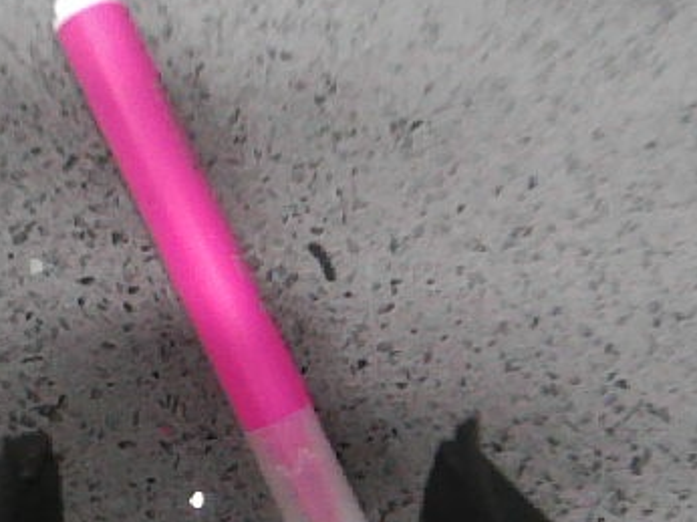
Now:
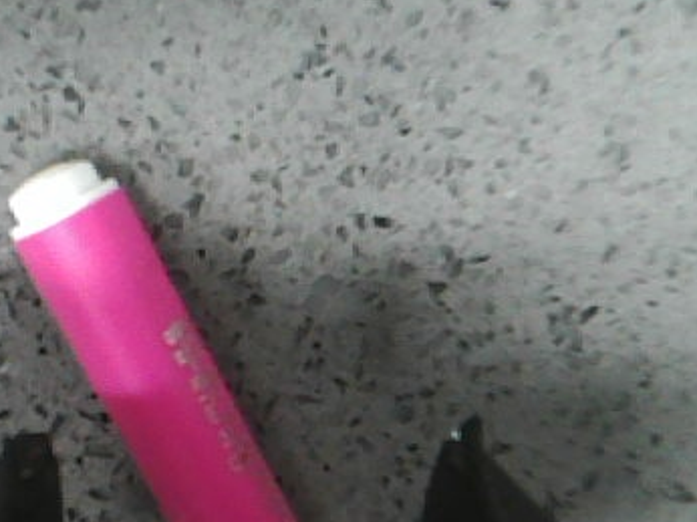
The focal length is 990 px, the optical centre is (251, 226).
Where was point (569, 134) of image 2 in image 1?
[401, 6]
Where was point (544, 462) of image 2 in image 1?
[389, 210]
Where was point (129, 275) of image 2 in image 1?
[130, 38]
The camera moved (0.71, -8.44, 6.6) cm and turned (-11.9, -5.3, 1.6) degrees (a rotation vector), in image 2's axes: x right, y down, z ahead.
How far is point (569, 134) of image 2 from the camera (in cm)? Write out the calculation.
In image 1: (401, 6)
Lens distortion: small
Corrected for the turn = (401, 6) rotated by (11.9, 5.3, -1.6) degrees = (501, -237)
Shift in y = -237 − 134 = -371 px
Pixels from centre = -237 − 226 = -463 px
Depth = (focal length × move down − pixels from centre × move ahead) / shift = (990 × (-8.44) − (-463) × 6.6) / (-371) = (-8355.6 − (-3055.8)) / (-371) = -5299.8 / (-371) = 14.3 cm
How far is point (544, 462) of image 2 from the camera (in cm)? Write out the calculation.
In image 1: (389, 210)
Lens distortion: small
Corrected for the turn = (389, 210) rotated by (11.9, 5.3, -1.6) degrees = (486, -7)
Shift in y = -7 − 462 = -469 px
Pixels from centre = -7 − 226 = -233 px
Depth = (focal length × move down − pixels from centre × move ahead) / shift = (990 × (-8.44) − (-233) × 6.6) / (-469) = (-8355.6 − (-1537.8)) / (-469) = -6817.8 / (-469) = 14.5 cm
